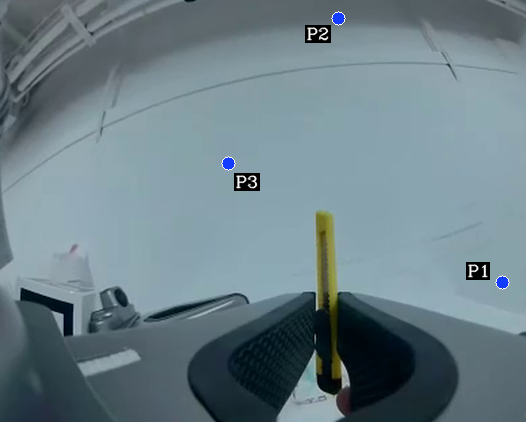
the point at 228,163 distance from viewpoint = 101.3cm
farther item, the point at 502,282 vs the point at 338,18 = The point at 338,18
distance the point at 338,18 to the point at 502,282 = 198.8cm
